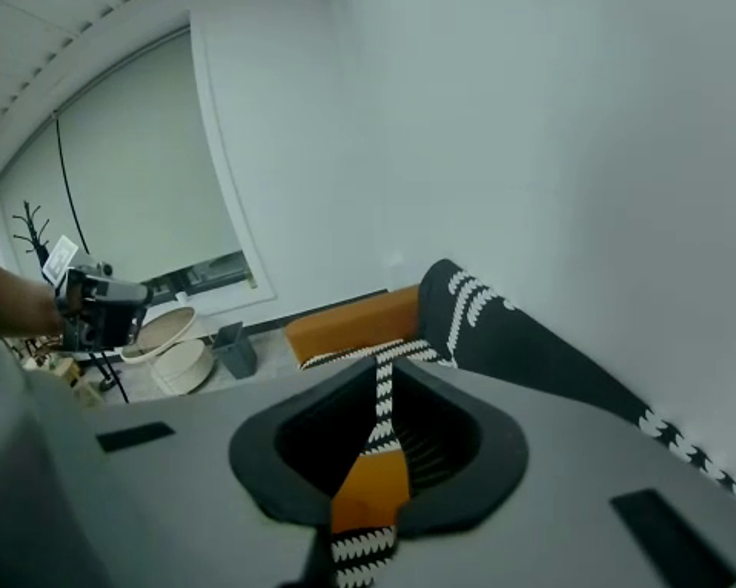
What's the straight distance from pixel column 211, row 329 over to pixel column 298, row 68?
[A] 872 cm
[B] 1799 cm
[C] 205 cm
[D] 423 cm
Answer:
[C] 205 cm
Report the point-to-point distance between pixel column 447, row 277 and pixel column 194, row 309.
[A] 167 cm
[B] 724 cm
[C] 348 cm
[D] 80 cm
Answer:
[A] 167 cm
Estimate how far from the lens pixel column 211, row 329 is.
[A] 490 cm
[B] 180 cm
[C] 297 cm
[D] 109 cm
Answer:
[B] 180 cm
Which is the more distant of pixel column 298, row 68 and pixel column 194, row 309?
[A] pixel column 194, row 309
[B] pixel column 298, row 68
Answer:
[A] pixel column 194, row 309
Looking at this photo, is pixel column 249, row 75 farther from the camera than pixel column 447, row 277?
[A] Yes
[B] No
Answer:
[A] Yes
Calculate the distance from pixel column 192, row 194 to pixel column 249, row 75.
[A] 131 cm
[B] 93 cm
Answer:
[B] 93 cm
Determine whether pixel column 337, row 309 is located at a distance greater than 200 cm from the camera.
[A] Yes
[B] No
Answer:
[B] No
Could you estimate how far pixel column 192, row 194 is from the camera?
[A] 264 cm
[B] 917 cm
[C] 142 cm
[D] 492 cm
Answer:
[C] 142 cm
